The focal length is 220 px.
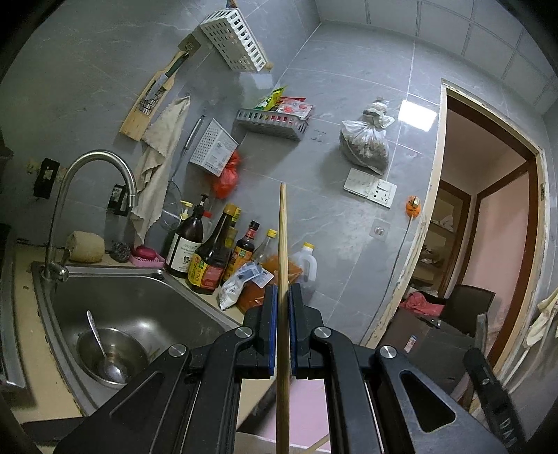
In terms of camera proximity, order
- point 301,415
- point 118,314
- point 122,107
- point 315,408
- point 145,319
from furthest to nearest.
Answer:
point 145,319 → point 118,314 → point 122,107 → point 315,408 → point 301,415

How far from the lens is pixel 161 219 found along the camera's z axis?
598mm

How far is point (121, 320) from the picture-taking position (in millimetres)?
406

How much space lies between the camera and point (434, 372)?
76.2 centimetres

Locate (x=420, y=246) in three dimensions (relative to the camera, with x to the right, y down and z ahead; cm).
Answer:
(47.1, 3.6, 60.5)

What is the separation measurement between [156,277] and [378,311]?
67.8 cm

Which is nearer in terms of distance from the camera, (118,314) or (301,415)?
(301,415)

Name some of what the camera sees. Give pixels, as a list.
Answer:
- slender wooden chopstick (283, 244)

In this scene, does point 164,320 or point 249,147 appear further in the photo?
point 249,147

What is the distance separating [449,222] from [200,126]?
213.9 centimetres

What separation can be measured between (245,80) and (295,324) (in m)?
0.864

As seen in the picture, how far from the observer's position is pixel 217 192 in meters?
0.745

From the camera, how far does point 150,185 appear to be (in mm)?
471

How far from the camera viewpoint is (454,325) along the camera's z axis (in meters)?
0.975

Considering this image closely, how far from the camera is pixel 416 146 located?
0.618m

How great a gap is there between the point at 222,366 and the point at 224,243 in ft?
1.840

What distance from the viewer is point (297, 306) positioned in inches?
3.81

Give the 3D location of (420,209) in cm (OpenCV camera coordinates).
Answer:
(46.9, -8.6, 59.9)
